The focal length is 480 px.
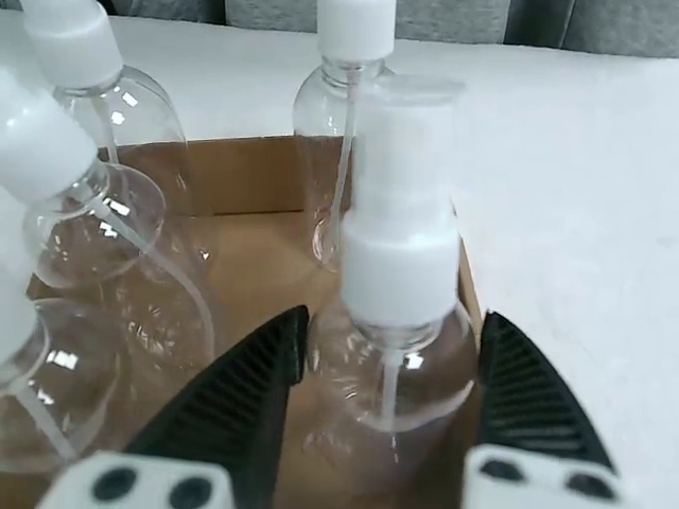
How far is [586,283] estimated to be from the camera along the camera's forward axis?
0.734 ft

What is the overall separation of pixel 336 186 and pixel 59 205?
0.09 metres

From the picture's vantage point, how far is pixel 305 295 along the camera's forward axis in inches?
8.65

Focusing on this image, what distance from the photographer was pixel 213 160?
21.9 cm

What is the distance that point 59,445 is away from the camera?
4.25 inches

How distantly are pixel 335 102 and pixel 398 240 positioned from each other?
3.29 inches

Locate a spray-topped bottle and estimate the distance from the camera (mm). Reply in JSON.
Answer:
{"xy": [395, 276], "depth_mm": 89}

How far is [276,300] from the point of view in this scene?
0.22 m

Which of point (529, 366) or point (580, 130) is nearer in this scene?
point (529, 366)

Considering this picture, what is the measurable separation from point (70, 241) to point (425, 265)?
0.10 metres

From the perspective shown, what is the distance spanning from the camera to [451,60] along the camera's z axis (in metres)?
0.32

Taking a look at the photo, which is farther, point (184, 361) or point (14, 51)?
point (14, 51)

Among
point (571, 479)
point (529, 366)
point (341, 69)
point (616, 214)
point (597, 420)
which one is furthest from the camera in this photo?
point (616, 214)

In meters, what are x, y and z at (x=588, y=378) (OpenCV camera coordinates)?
(0.099, 0.051, 0.199)

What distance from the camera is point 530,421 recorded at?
90 millimetres

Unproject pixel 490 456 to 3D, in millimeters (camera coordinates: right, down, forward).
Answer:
(23, 33, 78)

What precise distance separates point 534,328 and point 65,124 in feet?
0.62

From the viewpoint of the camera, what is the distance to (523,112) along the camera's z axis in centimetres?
29.0
